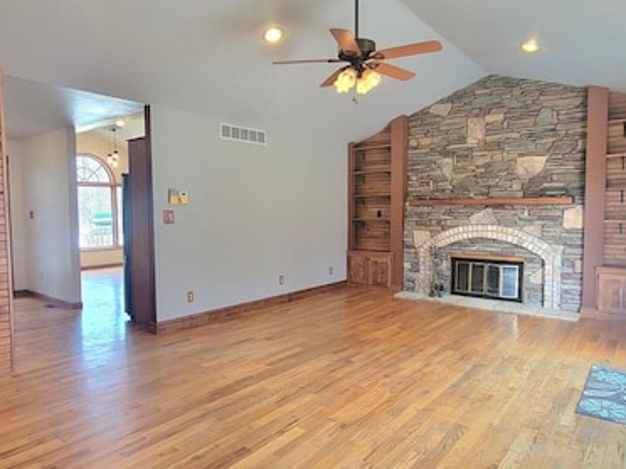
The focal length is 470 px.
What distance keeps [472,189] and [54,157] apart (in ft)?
19.8

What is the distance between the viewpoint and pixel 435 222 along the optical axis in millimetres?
7294

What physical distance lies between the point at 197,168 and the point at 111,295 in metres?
3.16

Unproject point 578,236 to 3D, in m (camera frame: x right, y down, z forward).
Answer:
(3.43, 0.02, 6.16)

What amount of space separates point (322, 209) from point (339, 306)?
5.75 feet

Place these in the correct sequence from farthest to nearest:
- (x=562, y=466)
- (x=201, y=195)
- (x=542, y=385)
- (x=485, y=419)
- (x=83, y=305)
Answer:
(x=83, y=305) → (x=201, y=195) → (x=542, y=385) → (x=485, y=419) → (x=562, y=466)

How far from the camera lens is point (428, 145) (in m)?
7.34

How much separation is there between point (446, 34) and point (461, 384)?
11.3 feet

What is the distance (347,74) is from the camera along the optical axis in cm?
352

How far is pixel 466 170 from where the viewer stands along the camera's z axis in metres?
7.04

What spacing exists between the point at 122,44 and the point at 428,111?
485cm

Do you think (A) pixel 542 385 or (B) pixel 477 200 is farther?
(B) pixel 477 200

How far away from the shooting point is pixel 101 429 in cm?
289

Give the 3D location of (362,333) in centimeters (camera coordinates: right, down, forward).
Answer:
(53, 108, 509)

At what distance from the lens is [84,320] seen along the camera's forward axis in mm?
5728

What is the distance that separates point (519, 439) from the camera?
2.81 m

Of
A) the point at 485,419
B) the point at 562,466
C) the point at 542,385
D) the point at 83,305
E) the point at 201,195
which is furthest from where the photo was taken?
the point at 83,305

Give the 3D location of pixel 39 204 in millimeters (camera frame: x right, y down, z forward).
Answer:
(-4078, -451, 6829)

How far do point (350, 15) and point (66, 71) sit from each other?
255cm

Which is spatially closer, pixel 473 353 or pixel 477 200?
pixel 473 353

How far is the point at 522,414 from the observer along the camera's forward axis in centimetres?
315

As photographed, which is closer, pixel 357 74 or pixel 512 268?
pixel 357 74

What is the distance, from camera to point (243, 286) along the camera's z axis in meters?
6.09
